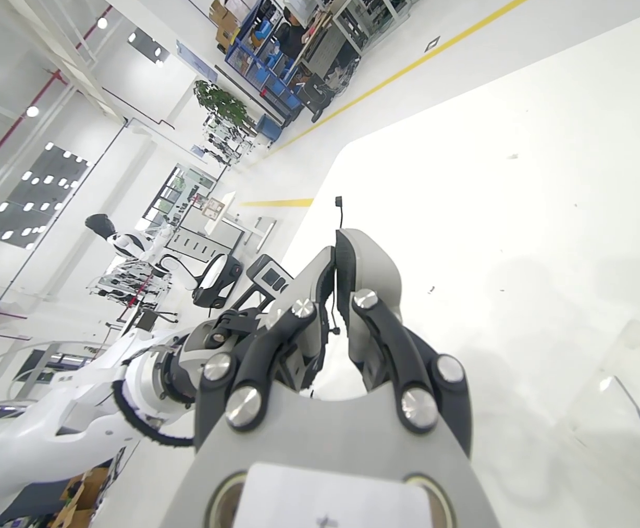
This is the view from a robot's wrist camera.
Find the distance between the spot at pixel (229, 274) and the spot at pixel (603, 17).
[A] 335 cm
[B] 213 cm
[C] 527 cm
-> [A] 335 cm
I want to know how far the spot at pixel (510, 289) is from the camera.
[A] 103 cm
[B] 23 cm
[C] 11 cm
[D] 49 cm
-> [B] 23 cm
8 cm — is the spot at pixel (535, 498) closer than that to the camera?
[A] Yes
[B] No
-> [B] No
